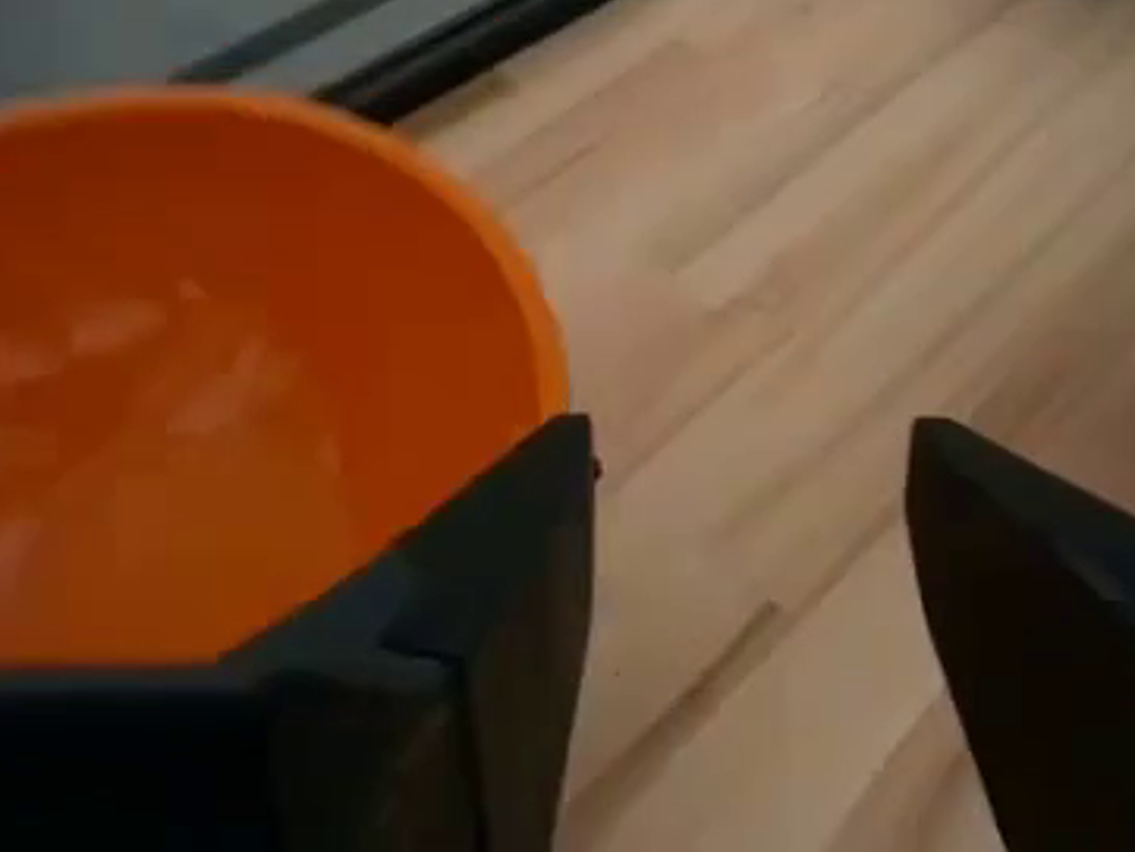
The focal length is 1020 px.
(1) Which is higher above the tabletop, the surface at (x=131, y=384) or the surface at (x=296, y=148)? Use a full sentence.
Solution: The one that's higher is the surface at (x=296, y=148).
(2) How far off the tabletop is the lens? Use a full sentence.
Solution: The lens's height over the tabletop is 30.0 centimetres.
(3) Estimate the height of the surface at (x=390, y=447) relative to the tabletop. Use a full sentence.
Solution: Relative to the tabletop, the height of the surface at (x=390, y=447) is 2.6 centimetres.
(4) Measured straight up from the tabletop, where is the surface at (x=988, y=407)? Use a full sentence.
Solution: Relative to the tabletop, the height of the surface at (x=988, y=407) is 0.0 centimetres.
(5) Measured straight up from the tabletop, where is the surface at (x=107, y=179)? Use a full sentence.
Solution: The surface at (x=107, y=179) is 7.3 centimetres above the tabletop.
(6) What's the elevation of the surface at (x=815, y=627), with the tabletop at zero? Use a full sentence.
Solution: The surface at (x=815, y=627) is 0.0 centimetres above the tabletop.
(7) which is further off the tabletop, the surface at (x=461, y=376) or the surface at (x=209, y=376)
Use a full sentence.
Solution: Of the surface at (x=461, y=376) and the surface at (x=209, y=376), the surface at (x=461, y=376) is higher.
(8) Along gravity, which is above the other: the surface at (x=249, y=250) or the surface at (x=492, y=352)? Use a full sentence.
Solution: Of the surface at (x=249, y=250) and the surface at (x=492, y=352), the surface at (x=492, y=352) is higher.
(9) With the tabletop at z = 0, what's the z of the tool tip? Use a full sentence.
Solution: The fingertips are 20.2 centimetres off the tabletop.
